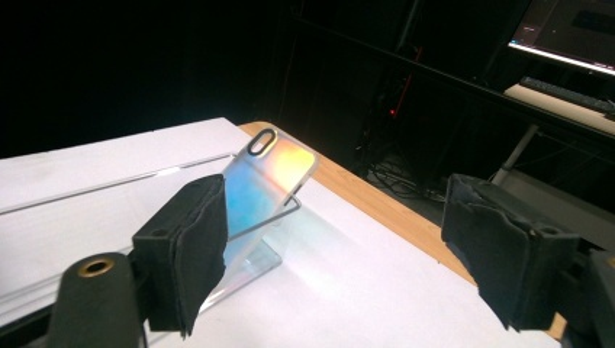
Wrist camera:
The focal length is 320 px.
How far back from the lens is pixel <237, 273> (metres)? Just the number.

0.288

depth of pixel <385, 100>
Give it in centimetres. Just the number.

183.3

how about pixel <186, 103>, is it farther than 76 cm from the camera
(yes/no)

yes

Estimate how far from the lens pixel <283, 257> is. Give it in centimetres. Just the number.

31.7

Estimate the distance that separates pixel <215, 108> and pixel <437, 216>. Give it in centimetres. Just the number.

124.5

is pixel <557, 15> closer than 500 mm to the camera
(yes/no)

no

